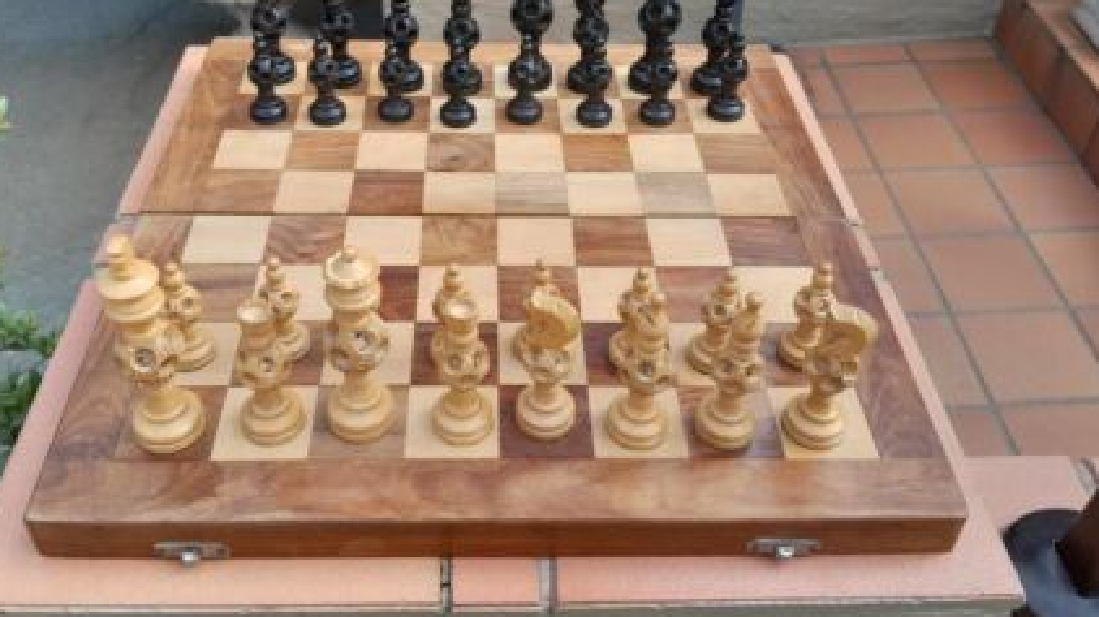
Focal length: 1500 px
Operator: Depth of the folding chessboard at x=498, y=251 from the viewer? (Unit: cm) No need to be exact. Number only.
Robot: 79
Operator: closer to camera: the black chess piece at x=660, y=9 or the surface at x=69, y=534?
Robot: surface at x=69, y=534
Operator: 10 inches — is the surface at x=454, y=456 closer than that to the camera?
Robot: nope
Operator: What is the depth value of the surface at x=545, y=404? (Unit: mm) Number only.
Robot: 701
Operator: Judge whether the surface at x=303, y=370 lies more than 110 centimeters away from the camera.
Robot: nope
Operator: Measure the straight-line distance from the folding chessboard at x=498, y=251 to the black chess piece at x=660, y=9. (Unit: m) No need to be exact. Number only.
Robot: 0.19
